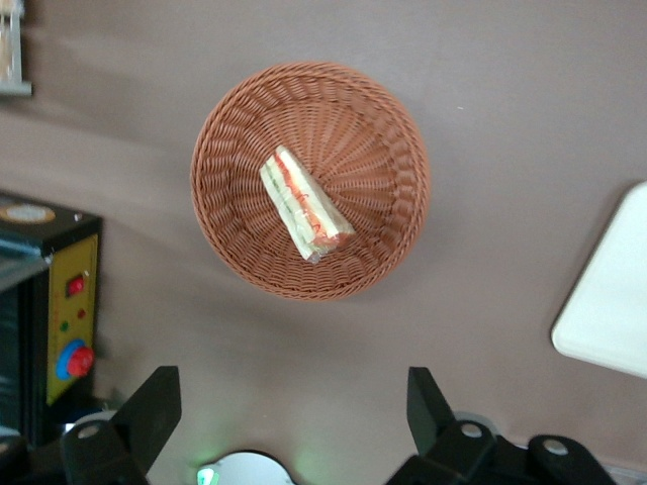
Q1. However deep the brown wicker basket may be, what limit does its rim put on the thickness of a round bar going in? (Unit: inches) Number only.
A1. 10.8

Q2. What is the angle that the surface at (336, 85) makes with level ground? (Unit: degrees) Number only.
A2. 63

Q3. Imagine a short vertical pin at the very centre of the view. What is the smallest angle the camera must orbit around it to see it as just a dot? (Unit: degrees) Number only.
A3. 18

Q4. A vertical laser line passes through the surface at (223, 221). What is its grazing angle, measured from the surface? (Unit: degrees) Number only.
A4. 30

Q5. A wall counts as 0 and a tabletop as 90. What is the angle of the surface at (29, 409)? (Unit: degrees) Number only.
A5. 68

